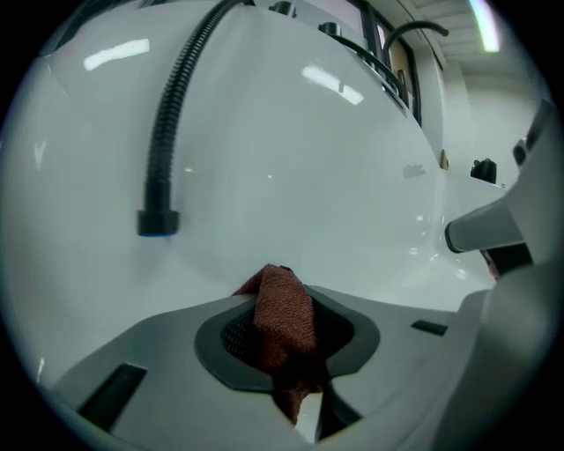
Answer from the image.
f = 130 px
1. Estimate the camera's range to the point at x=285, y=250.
119 millimeters
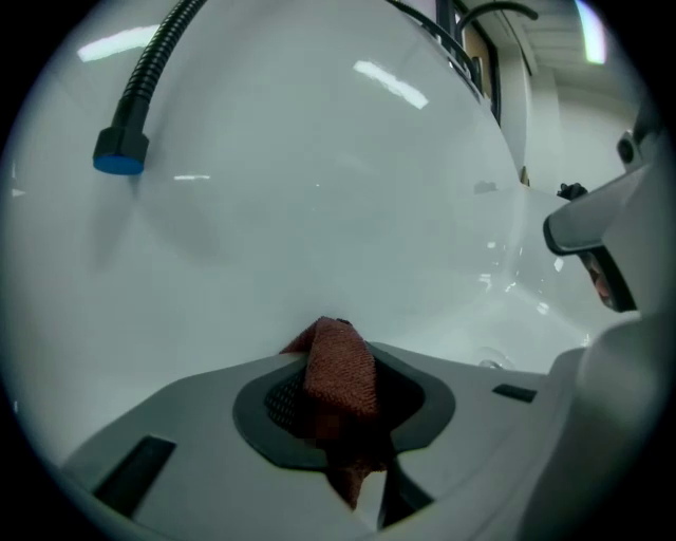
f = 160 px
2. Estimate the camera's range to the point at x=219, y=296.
97 millimeters
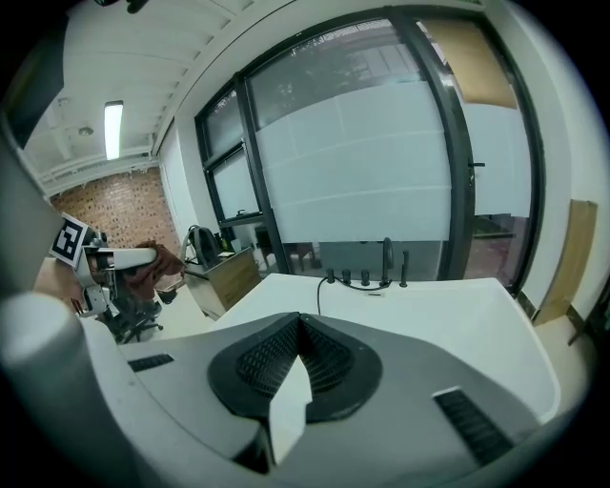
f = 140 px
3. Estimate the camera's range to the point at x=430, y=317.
447 millimeters
